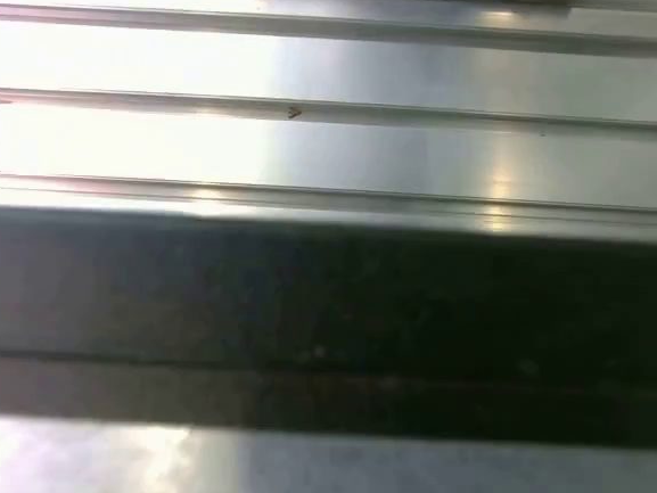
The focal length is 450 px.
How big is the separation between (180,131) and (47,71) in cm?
6.8

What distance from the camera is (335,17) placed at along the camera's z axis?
0.683 ft

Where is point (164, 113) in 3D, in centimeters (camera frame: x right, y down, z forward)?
(-7.4, -6.0, 20.3)

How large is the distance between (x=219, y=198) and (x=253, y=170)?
0.064ft

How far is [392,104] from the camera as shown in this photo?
0.204 meters

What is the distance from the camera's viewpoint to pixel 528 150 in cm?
20.1

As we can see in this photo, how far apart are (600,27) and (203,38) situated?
7.20 inches

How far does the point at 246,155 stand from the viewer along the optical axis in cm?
20.1

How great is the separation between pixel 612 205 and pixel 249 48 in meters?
0.176

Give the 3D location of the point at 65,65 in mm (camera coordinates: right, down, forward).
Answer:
(-119, -82, 204)

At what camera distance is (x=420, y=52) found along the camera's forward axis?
0.678 feet

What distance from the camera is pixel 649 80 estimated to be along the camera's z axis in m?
0.205

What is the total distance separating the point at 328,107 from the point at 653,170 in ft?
0.482

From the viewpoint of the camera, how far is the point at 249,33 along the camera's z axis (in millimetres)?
208

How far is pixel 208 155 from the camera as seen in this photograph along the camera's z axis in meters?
0.200

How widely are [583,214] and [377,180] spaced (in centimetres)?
9.2

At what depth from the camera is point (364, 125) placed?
0.203 meters

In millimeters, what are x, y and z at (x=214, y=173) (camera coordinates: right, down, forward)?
(-50, -32, 199)
